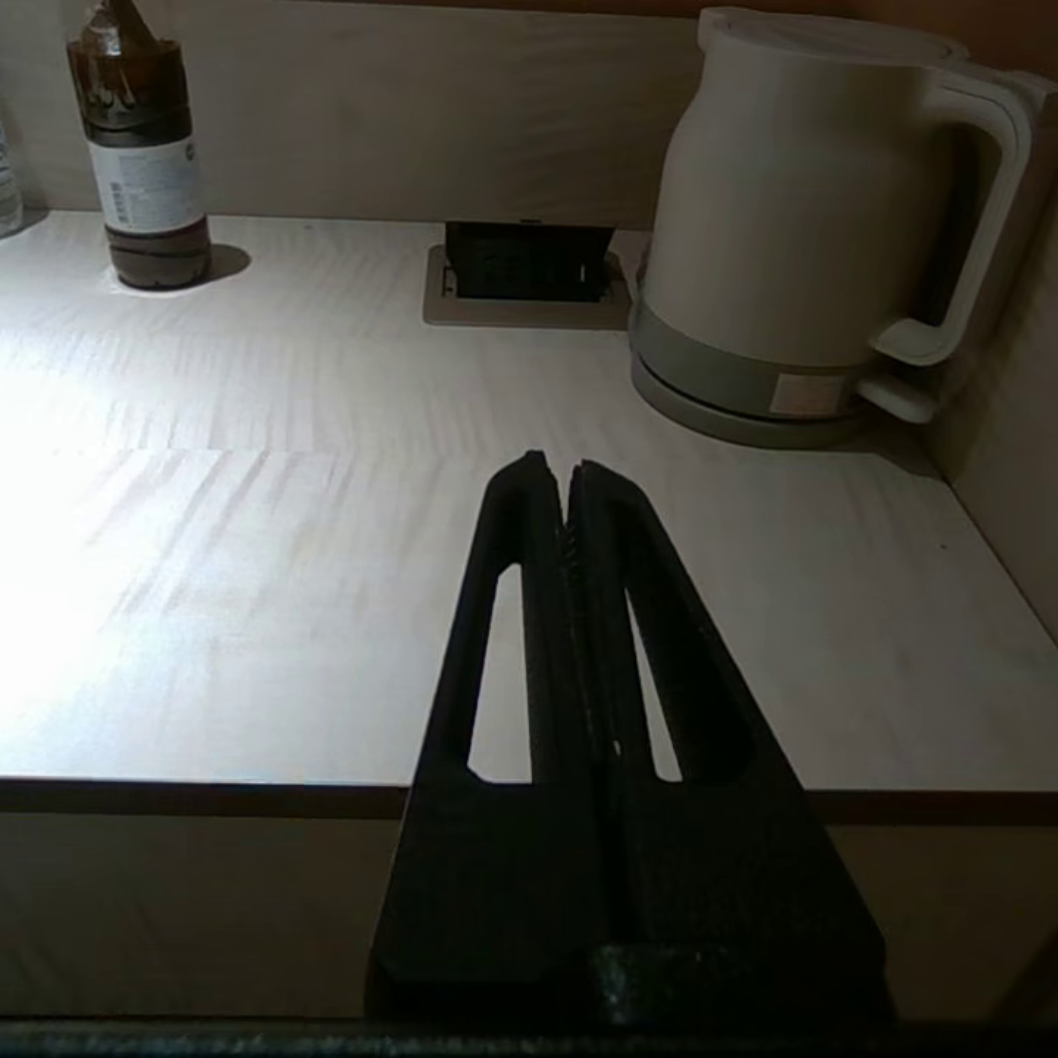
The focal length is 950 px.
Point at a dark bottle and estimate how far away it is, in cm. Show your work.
Location: (122, 60)
Edge pixels: (91, 150), (191, 130)
Apparent size = √((191 − 91)² + (150 − 130)²) = 102 px
Real size ≈ 6.0 cm
Distance from the camera = focal length × real size ÷ apparent size = 950 × 6.0 ÷ 102 = 55.9 cm
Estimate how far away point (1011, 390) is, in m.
0.423
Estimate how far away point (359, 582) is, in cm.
40.6
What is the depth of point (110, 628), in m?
0.377
